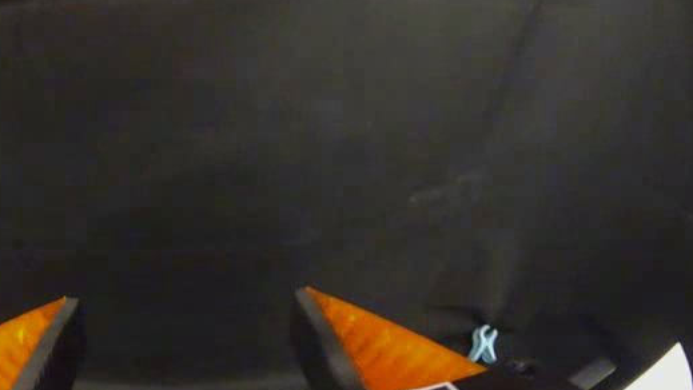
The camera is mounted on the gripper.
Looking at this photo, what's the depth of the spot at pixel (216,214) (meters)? 0.548 m
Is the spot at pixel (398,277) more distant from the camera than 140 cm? no
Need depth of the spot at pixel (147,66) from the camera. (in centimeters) 38.4 cm
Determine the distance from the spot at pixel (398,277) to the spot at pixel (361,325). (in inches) 26.6 in
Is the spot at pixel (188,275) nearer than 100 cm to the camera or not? yes
